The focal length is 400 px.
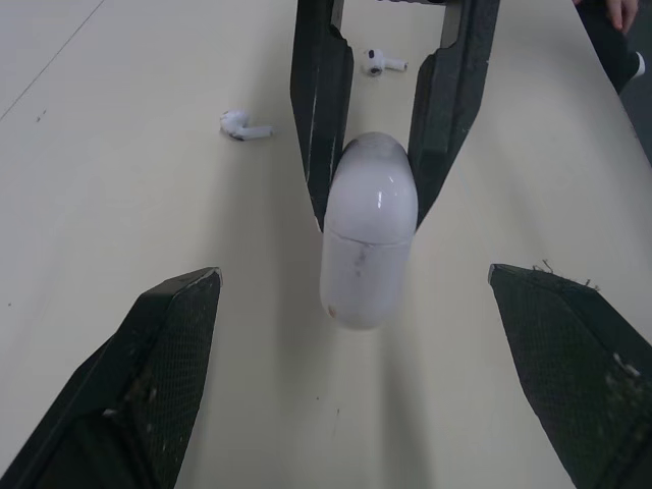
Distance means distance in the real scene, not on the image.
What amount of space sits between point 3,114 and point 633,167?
382 millimetres

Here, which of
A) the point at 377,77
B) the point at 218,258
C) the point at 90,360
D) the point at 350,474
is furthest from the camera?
the point at 377,77

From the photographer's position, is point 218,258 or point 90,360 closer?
point 90,360

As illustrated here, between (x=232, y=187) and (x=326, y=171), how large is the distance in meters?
0.12

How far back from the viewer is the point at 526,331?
0.08 meters

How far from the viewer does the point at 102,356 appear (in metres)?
0.06

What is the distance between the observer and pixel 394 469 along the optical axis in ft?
0.46

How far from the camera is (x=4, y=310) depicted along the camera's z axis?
172 millimetres

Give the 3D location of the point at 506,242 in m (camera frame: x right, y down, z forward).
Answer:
(0.089, -0.001, 0.196)

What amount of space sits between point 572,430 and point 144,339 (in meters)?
0.07

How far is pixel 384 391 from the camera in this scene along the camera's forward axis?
0.16 metres

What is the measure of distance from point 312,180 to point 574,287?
0.06m

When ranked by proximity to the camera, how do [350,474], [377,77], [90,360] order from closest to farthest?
[90,360]
[350,474]
[377,77]

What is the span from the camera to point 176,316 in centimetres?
7.3

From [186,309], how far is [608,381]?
0.239ft

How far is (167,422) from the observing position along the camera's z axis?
0.216 feet

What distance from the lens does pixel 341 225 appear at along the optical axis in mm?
78

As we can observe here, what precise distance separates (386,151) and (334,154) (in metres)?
0.02

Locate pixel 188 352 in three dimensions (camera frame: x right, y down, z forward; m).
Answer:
(-0.027, 0.021, 0.077)

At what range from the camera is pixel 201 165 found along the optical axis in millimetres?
221

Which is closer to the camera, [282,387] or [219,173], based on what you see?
[282,387]

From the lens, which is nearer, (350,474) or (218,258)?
(350,474)

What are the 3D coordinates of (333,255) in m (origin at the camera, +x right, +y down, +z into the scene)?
(0.001, 0.002, 0.080)
